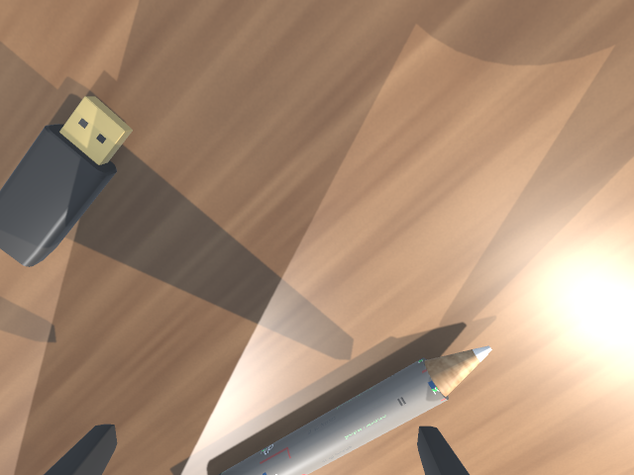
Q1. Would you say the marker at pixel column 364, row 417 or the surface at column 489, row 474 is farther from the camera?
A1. surface at column 489, row 474

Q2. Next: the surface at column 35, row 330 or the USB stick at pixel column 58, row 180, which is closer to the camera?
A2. USB stick at pixel column 58, row 180

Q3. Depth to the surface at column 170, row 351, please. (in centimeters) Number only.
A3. 13

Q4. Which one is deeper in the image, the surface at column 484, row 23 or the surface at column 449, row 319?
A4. surface at column 449, row 319

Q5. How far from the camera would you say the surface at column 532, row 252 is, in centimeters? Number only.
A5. 11

